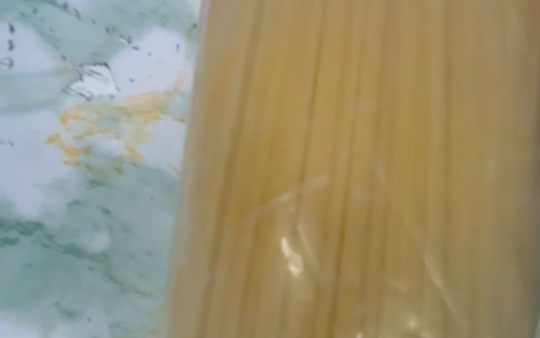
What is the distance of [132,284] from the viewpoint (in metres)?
0.108

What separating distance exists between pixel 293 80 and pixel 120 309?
0.068 meters

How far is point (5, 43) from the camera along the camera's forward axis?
129 millimetres

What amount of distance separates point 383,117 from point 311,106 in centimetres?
1.0

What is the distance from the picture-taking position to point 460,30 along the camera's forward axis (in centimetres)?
6.9

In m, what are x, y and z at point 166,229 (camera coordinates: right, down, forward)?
(-0.023, 0.014, 0.110)

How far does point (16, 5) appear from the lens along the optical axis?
0.131 meters

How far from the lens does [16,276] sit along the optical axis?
11.2 cm

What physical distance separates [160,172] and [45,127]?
3.1 cm

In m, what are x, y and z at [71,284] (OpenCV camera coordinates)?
(-0.045, 0.026, 0.110)

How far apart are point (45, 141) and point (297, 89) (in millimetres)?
78

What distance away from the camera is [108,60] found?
0.406 ft

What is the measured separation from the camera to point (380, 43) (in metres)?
0.068

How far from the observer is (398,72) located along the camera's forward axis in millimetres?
67

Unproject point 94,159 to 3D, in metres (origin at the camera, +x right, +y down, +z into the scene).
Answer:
(-0.041, -0.001, 0.117)

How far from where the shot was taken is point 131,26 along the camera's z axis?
125mm

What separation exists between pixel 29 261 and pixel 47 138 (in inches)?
1.12
